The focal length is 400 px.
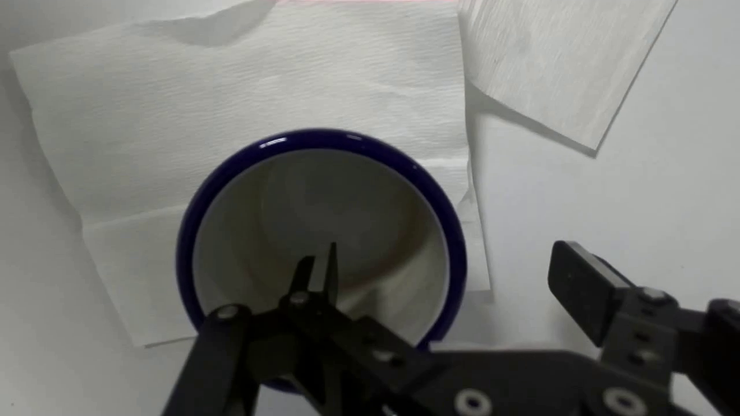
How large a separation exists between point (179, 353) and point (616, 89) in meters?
0.267

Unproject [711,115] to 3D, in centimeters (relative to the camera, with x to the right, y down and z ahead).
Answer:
(17.1, -4.5, 19.5)

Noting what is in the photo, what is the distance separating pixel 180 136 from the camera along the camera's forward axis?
0.192 metres

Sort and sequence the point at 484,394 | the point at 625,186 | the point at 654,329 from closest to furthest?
1. the point at 484,394
2. the point at 654,329
3. the point at 625,186

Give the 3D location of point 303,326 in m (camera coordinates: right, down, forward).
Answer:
(-0.016, 0.031, 0.103)

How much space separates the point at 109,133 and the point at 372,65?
131 mm

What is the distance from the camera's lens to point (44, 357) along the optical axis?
0.224 meters

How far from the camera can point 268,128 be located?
19.1 cm

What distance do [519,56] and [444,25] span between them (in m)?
0.038

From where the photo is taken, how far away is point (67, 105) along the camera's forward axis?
188 millimetres

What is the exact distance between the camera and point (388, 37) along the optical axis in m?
0.180

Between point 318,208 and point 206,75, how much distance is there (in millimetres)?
82

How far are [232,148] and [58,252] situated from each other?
0.362ft

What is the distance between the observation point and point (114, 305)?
0.216 meters

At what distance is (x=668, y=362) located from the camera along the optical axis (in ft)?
0.269

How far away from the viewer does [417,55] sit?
7.15 inches

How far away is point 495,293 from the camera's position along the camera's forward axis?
0.714 feet

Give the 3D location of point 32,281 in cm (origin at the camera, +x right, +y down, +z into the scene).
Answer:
(-17.7, 3.9, 21.2)

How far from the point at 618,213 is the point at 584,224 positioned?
1.8 cm

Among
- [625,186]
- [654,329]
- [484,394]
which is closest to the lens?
[484,394]

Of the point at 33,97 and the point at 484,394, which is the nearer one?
the point at 484,394

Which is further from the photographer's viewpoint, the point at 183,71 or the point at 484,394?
the point at 183,71
